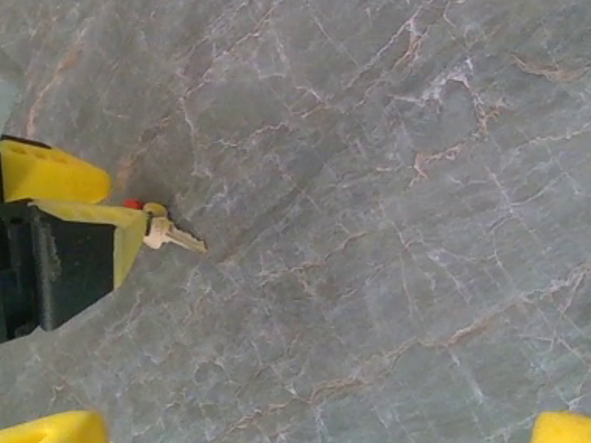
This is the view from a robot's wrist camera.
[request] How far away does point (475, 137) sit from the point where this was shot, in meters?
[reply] The camera is 0.233 m from point (475, 137).
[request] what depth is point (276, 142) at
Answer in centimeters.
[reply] 29.4 cm.
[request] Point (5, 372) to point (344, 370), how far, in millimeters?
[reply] The distance is about 289 mm.
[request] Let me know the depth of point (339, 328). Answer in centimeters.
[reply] 26.8 cm.
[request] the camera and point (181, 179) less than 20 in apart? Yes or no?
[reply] Yes
